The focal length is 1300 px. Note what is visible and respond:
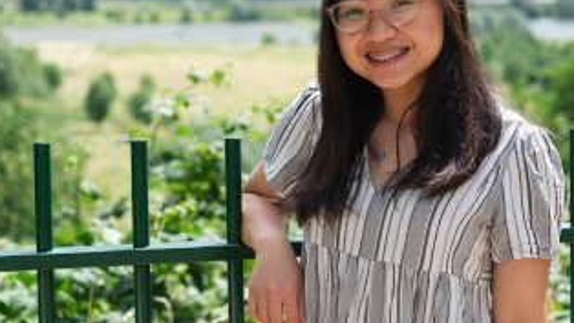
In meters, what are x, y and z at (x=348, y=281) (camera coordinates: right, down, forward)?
(0.10, 0.19, 2.09)

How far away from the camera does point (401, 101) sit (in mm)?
2146

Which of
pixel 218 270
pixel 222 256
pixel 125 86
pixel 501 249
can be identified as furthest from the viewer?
pixel 125 86

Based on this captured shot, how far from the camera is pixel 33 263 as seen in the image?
7.43 ft

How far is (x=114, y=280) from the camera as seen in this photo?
13.8 feet

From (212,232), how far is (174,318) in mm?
336

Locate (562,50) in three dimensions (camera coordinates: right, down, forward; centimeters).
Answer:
(472, -192, 2242)

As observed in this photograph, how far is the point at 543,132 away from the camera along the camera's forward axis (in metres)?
2.04

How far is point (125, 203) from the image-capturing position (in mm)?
4668

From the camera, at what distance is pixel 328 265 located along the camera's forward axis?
2143 millimetres

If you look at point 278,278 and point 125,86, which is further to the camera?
point 125,86

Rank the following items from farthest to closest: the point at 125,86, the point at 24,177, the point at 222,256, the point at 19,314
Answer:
the point at 125,86, the point at 24,177, the point at 19,314, the point at 222,256

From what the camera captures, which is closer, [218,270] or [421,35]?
[421,35]

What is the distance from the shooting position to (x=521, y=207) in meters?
1.95

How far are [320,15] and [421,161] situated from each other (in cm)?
29

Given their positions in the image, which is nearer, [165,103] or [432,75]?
[432,75]

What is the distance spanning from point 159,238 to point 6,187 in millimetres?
12988

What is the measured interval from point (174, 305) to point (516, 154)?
2452 millimetres

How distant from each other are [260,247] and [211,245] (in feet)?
0.55

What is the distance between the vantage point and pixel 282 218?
229cm

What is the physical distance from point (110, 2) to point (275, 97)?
26.1 metres

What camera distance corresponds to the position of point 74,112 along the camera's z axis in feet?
87.5

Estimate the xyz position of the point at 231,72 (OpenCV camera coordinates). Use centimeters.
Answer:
(-24, -38, 554)
